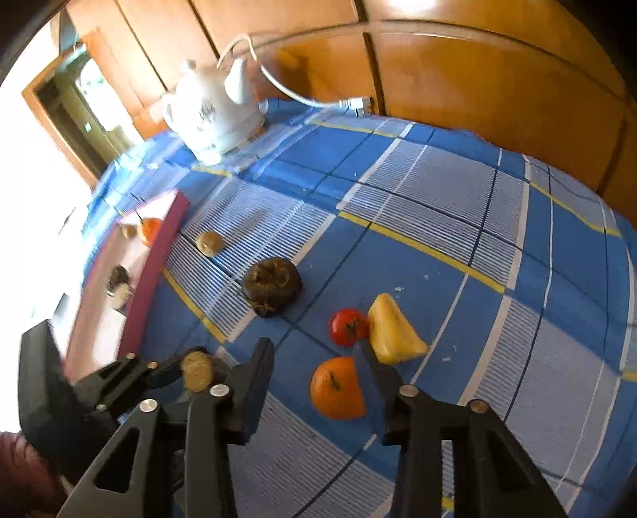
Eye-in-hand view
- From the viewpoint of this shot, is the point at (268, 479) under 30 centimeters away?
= yes
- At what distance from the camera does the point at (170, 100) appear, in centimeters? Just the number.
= 31.5
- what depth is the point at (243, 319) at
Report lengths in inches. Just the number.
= 7.8
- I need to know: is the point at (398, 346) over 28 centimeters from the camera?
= no
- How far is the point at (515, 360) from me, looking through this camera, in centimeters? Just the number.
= 12.3
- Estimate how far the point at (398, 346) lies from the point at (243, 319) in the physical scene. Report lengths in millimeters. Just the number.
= 127
